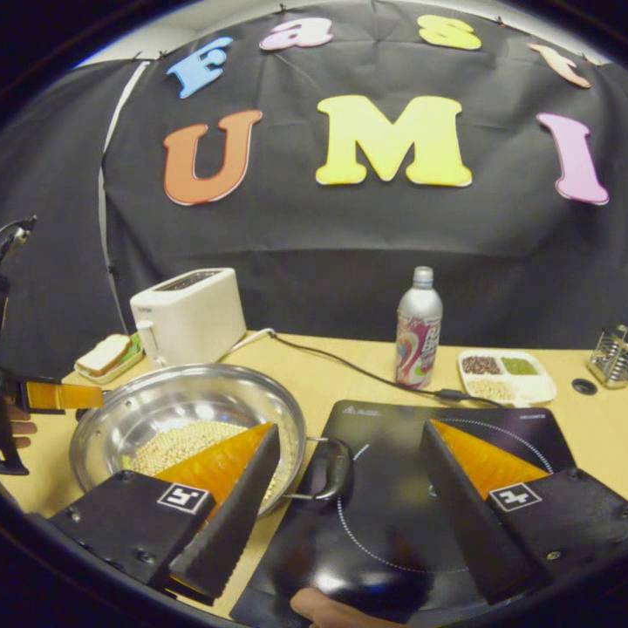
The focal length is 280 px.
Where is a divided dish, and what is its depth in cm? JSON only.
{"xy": [505, 375], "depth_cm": 41.3}
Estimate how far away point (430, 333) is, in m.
0.387
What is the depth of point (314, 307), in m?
0.711
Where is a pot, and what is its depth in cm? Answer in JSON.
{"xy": [179, 377], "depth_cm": 31.7}
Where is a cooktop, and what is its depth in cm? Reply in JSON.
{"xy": [396, 515], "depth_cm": 17.2}
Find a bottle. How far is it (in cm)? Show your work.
Location: (418, 327)
Edge pixels: (397, 326), (440, 328)
Apparent span = √((440 - 397)² + (328 - 326)²) = 43 px
Actual span ≈ 6.4 cm
Distance from the camera = focal length × actual span / apparent span = 280 × 6.4 / 43 = 41.7 cm
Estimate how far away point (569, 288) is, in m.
0.543
